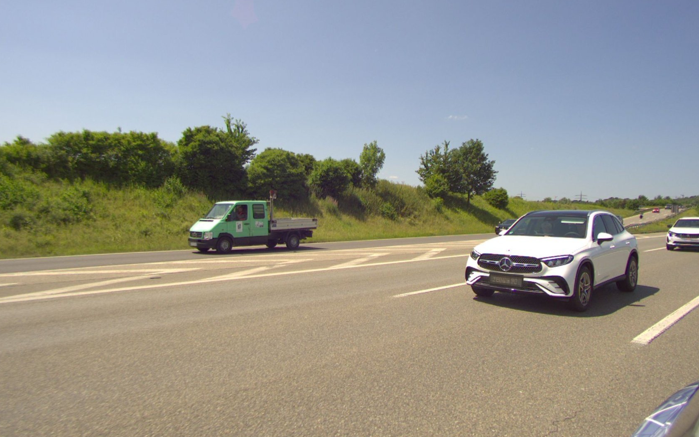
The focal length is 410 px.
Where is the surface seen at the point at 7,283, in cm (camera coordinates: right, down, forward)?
(-721, 132, 834)

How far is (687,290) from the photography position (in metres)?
8.78

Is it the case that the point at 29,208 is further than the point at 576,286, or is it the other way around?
the point at 29,208

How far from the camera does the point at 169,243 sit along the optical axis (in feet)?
62.7

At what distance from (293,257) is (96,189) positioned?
15.0 m

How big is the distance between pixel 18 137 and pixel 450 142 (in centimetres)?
4396

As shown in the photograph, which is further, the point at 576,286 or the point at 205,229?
the point at 205,229

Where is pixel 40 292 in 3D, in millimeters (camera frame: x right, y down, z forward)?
(-5879, 1348, 7557)

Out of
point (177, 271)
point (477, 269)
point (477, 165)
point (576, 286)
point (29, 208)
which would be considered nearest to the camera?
point (576, 286)

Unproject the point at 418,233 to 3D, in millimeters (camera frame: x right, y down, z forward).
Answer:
(5515, 1126, 33401)

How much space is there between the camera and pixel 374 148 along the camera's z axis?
135 feet

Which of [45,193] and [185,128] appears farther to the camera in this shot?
[185,128]

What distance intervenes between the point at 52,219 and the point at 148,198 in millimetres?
5743

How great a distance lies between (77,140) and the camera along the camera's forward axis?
934 inches

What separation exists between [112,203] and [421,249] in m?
16.8

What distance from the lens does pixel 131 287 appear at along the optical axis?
816 cm

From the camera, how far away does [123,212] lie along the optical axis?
850 inches

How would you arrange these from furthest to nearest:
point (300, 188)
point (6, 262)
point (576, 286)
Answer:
1. point (300, 188)
2. point (6, 262)
3. point (576, 286)

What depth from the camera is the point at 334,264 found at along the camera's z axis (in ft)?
41.3

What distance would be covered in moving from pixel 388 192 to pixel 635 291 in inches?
1334

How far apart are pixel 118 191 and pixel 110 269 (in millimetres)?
14564

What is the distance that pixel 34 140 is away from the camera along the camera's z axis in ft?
73.4

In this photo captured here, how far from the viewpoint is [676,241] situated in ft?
67.9
